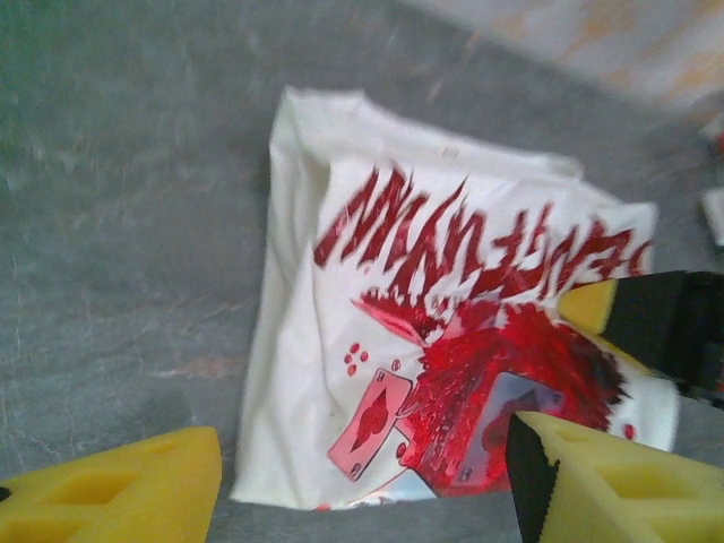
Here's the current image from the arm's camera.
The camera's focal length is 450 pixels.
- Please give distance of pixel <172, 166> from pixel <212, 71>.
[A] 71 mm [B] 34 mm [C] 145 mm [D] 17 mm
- [A] 71 mm
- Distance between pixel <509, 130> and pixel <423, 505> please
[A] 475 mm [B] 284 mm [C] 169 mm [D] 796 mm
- [B] 284 mm
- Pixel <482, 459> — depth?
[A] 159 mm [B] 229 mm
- [B] 229 mm
